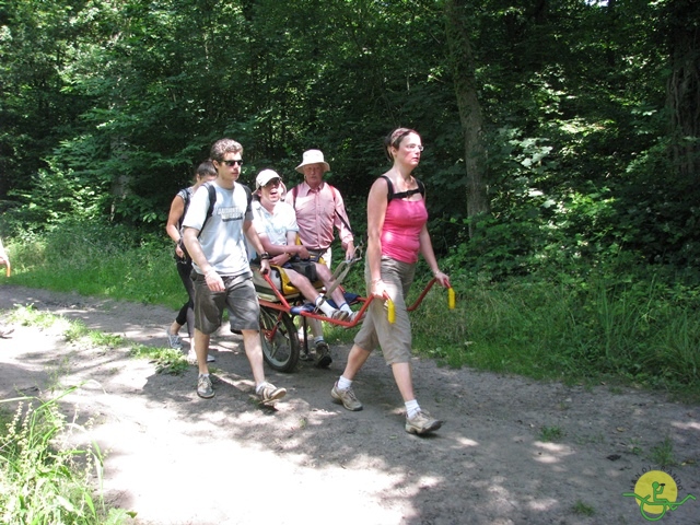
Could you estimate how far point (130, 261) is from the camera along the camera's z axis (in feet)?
39.9

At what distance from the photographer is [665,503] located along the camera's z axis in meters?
3.39

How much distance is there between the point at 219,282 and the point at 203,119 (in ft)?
32.4

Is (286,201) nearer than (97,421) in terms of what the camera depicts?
No

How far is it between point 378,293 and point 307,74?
9061 mm

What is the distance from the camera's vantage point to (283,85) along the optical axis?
42.9ft

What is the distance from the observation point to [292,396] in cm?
527

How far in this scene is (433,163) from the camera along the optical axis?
32.8 ft

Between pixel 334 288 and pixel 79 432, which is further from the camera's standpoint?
pixel 334 288

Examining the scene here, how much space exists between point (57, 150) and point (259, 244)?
490 inches

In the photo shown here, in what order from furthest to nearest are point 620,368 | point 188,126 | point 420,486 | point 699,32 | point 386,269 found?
point 188,126
point 699,32
point 620,368
point 386,269
point 420,486

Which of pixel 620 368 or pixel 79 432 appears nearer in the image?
pixel 79 432

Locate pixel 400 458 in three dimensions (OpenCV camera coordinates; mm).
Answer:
(328, 1266, 3984)

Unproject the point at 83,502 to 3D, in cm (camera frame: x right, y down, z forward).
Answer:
(-129, 116, 300)

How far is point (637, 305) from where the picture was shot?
6078 mm

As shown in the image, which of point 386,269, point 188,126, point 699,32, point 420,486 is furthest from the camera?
point 188,126

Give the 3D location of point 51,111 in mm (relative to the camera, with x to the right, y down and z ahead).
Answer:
(-9379, -4767, 19438)

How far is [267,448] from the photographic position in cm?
420

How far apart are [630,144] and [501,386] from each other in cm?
624

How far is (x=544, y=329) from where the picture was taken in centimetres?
618

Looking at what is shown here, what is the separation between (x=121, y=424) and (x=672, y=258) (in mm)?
6265

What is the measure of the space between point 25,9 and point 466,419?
19.3 meters

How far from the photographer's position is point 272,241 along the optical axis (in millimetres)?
6078
